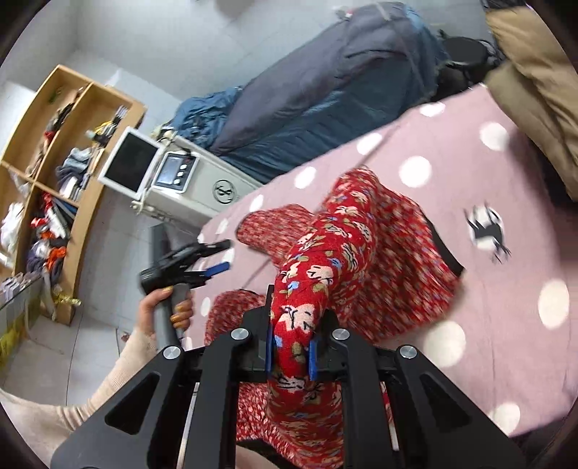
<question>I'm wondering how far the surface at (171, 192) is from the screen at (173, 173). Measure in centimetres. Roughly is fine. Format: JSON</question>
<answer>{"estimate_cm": 12}</answer>
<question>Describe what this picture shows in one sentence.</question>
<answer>A black gripper is at a piece of red patterned cloth over a pink surface with white dots, while a hand holds another black device nearby and cluttered shelves stand in the background.</answer>
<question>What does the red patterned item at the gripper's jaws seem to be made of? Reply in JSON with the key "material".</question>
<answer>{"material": "fabric"}</answer>
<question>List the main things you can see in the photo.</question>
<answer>Red patterned cloth, a pink dotted cover, black gripper jaws, a hand holding a black device, shelves with assorted items, a white device with a display, and blue and beige fabric.</answer>
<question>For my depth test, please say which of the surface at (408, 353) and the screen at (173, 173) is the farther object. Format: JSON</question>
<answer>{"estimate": "screen at (173, 173)"}</answer>
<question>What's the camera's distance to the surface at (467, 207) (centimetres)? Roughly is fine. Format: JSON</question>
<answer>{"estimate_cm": 29}</answer>
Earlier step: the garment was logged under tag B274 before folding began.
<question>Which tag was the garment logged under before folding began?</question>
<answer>The garment was logged under tag B274.</answer>
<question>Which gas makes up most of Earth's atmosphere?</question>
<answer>Nitrogen makes up most of Earth's atmosphere.</answer>
